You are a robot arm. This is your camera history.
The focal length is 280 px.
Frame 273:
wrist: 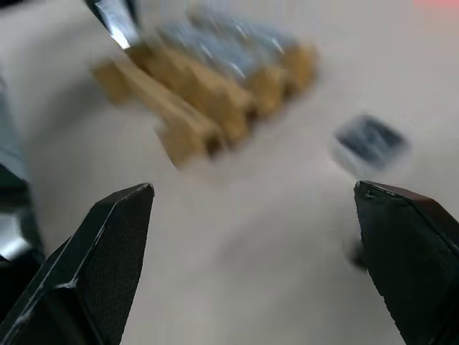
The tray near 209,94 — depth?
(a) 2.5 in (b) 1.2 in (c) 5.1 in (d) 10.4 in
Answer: d
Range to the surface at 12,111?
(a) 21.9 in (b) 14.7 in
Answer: b
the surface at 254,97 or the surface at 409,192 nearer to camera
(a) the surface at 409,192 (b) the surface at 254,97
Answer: a
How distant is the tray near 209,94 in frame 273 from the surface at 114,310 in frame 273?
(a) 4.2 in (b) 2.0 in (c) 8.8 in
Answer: c
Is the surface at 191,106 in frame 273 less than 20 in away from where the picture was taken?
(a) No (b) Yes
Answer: b
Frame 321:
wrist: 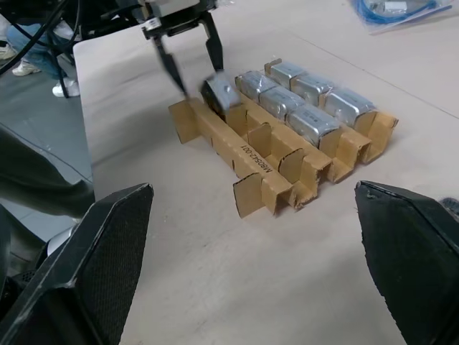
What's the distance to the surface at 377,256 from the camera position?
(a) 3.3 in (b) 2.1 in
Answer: a
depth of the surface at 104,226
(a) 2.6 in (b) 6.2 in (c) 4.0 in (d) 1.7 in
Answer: a
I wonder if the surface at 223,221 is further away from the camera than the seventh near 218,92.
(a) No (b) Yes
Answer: a
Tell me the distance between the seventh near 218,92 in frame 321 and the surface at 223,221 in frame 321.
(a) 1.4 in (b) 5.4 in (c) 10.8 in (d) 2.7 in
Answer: b
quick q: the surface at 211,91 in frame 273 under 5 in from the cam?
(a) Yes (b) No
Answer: b
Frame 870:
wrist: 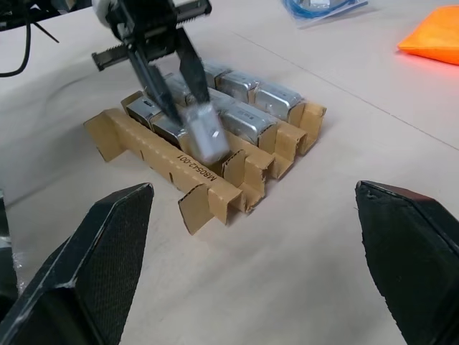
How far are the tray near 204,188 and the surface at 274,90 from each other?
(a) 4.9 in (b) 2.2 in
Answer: a
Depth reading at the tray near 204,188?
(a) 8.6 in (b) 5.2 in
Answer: a
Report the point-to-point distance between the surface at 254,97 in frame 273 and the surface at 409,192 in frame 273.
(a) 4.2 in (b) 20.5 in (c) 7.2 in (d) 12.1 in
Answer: c
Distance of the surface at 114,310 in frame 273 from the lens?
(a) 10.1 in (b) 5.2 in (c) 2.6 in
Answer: c
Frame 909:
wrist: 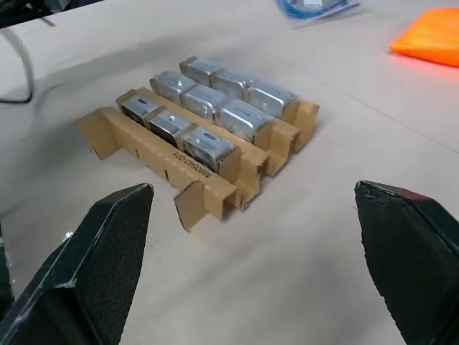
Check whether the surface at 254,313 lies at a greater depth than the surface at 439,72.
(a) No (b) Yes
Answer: a
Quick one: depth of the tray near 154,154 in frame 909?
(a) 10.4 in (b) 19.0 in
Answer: a
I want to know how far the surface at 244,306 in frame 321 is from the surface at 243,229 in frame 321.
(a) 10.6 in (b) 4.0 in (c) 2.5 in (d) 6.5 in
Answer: c
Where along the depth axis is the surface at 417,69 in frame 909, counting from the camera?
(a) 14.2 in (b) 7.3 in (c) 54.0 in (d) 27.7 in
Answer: a
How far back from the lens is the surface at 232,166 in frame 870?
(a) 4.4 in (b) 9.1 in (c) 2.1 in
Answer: b
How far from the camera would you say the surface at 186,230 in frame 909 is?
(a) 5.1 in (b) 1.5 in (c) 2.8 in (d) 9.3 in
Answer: d
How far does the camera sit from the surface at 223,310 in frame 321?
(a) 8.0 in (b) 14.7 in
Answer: a
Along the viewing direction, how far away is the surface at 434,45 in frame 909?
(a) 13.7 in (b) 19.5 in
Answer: a
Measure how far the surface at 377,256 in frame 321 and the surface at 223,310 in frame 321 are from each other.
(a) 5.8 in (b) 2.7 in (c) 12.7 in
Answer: a
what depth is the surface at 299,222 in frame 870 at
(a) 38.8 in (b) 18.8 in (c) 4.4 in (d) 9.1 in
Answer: d
